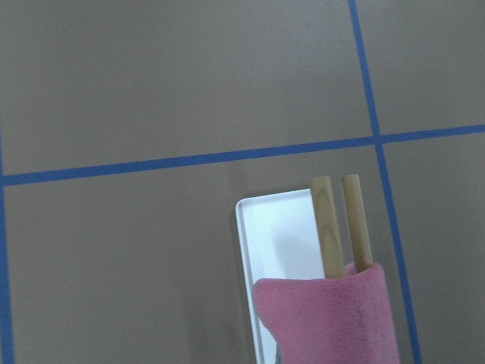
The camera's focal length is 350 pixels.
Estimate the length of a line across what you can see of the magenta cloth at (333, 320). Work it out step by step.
Real span: about 9.4 cm
Endpoints: (269, 330), (390, 312)
Apparent span = sqrt((390 - 269)^2 + (330 - 312)^2) = 122 px
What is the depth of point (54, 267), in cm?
32.6
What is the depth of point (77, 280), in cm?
32.9
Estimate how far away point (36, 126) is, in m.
0.34
